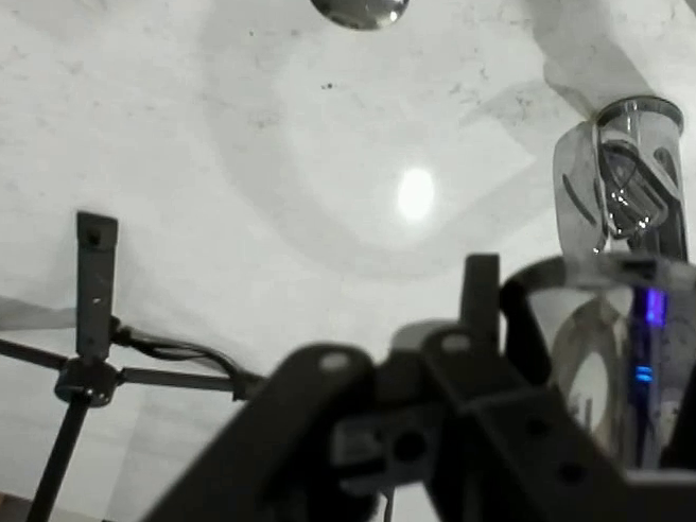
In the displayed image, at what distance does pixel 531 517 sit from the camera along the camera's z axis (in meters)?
0.082

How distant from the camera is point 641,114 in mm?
407

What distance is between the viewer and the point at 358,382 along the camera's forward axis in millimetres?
116

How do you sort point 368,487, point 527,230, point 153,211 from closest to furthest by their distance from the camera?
point 368,487
point 527,230
point 153,211

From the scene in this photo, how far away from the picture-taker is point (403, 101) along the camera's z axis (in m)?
0.444

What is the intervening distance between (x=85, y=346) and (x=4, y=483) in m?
0.765

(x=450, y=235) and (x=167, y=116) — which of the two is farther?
(x=450, y=235)

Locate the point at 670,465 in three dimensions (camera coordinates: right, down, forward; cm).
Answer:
(5.7, 3.6, 13.4)

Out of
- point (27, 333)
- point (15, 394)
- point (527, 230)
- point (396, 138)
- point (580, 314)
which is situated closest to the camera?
point (580, 314)

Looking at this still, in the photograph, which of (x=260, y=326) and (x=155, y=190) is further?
(x=260, y=326)

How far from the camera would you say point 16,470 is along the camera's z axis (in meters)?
1.264

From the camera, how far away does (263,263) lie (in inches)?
24.77

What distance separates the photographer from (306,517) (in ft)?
0.341

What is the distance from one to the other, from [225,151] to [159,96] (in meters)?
0.055

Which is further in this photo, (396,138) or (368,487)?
(396,138)

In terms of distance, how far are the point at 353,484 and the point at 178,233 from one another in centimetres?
50.5

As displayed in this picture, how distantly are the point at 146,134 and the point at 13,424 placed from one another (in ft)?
2.276

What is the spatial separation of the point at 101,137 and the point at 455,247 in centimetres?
24.9

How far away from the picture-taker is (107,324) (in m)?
0.683

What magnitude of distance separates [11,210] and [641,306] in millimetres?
559

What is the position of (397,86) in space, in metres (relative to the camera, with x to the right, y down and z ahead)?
(0.028, -0.098, 0.434)

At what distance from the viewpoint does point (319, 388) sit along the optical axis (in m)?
0.114

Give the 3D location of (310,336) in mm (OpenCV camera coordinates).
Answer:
(-33, 69, 735)
